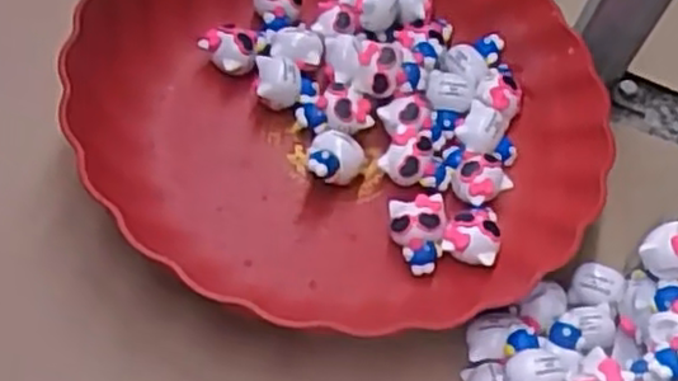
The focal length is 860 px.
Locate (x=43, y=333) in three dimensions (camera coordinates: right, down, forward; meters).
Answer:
(-0.118, 0.057, 0.349)

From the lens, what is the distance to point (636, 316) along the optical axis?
368 millimetres

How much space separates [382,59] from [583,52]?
4.08 inches

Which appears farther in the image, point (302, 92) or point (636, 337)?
point (302, 92)

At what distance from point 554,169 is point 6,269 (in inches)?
9.98

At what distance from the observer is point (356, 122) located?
0.42m

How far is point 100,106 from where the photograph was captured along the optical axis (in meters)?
0.39

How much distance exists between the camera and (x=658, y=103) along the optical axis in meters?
0.49

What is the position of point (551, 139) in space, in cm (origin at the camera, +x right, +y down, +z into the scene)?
(10.9, -2.6, 43.6)

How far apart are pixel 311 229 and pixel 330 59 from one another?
0.303ft

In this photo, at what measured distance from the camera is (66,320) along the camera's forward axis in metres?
0.35

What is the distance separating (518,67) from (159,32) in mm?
189

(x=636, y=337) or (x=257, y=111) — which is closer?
(x=636, y=337)

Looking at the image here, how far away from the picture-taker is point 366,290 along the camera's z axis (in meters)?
0.39

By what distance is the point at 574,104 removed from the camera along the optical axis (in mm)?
435

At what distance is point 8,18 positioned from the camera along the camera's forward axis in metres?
0.44

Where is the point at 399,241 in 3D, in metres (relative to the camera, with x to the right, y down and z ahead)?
(0.028, 0.024, 0.393)

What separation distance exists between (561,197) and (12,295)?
246 mm

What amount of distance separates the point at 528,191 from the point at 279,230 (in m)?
0.13

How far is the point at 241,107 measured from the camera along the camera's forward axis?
438 mm
